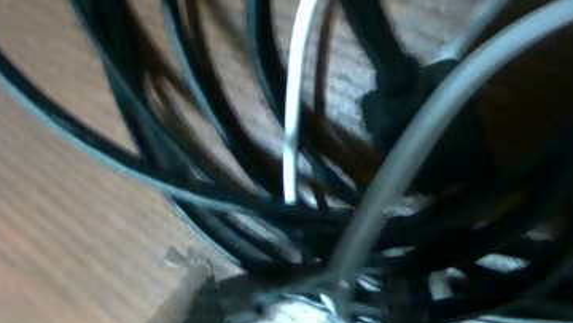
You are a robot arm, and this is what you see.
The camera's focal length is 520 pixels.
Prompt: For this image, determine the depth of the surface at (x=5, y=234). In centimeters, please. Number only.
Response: 20.1

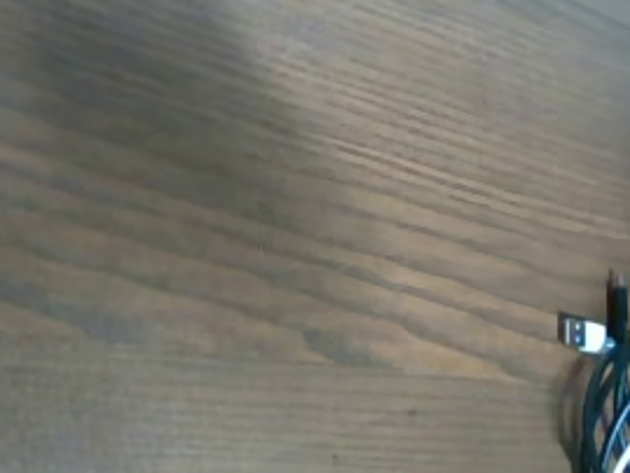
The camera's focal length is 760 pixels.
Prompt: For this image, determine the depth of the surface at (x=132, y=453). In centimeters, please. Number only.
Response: 25.3

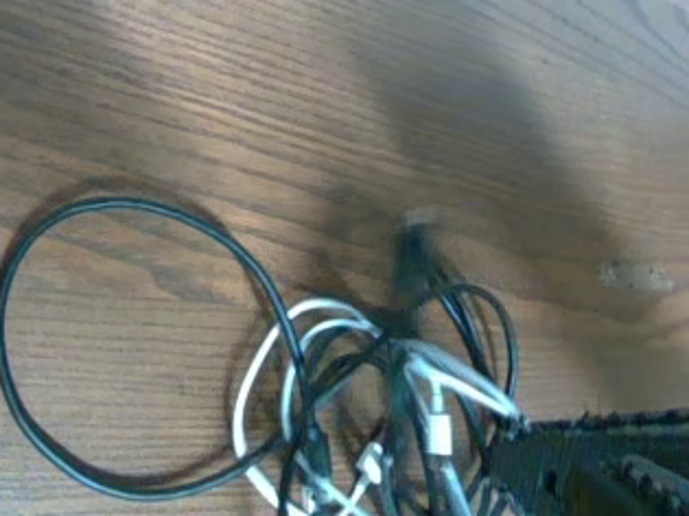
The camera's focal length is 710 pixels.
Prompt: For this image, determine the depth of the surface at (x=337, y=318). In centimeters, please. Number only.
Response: 33.7

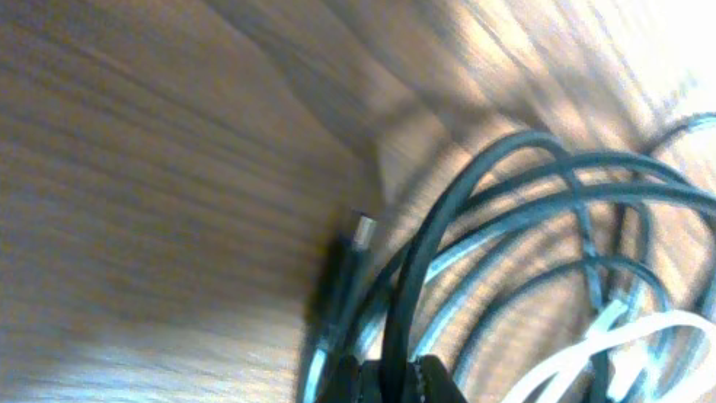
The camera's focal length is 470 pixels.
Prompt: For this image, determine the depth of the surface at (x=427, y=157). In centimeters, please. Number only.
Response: 11.9

